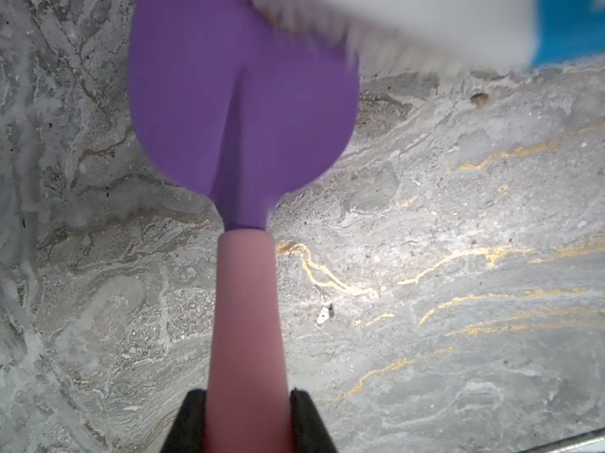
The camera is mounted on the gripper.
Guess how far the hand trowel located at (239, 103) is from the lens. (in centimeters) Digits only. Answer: 9.9
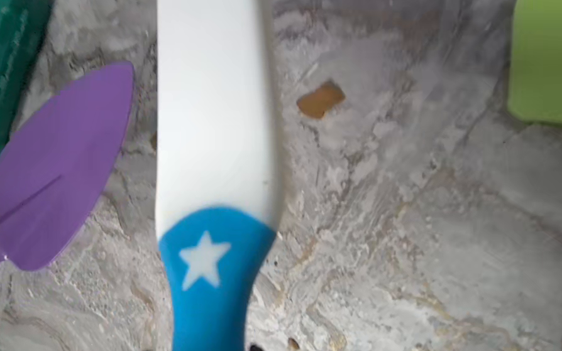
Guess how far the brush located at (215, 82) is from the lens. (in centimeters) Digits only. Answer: 11.1
